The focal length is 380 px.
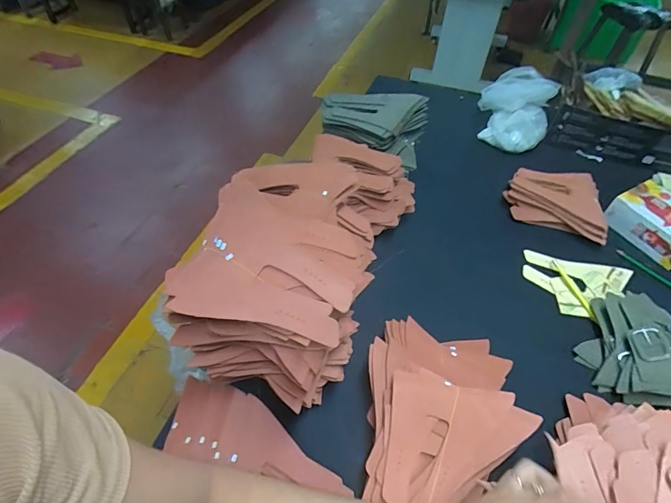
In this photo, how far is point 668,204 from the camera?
0.748 m

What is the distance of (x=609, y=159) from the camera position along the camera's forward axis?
0.929 metres

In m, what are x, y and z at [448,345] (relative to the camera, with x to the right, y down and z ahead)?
(0.179, 0.149, 0.605)

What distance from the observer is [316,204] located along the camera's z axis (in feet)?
1.755

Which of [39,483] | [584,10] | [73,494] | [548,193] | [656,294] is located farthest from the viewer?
[584,10]

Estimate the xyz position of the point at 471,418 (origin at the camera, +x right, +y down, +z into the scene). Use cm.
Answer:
(17.6, 21.5, 49.2)

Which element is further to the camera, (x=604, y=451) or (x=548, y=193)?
(x=548, y=193)

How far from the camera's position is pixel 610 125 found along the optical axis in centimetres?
88.6

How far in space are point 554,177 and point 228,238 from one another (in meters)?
0.715

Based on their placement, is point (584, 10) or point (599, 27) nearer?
point (584, 10)

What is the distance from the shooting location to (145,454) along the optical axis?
27.7cm

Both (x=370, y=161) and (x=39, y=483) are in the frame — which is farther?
(x=370, y=161)

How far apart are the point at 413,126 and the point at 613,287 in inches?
19.73

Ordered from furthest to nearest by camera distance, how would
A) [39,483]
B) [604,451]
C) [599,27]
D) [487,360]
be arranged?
[599,27] > [487,360] > [604,451] > [39,483]

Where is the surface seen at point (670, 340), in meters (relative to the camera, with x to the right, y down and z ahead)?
(0.491, 0.130, 0.560)

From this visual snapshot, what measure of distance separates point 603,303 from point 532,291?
0.108m

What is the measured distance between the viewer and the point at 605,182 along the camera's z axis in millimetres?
959

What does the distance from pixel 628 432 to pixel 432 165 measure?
666 millimetres

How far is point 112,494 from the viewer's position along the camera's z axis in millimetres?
227

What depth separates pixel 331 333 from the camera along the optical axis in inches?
16.40

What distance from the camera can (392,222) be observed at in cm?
74.6

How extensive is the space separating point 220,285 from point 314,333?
13.2cm

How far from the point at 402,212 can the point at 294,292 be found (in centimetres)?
37.8
